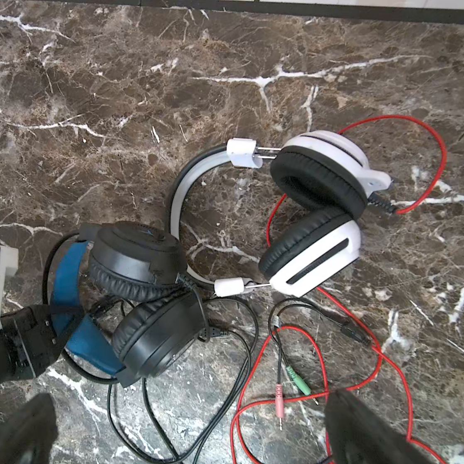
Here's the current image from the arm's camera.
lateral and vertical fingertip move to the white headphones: Right: 11.8 centimetres and up: 3.0 centimetres
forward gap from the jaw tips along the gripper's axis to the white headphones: 18.7 centimetres
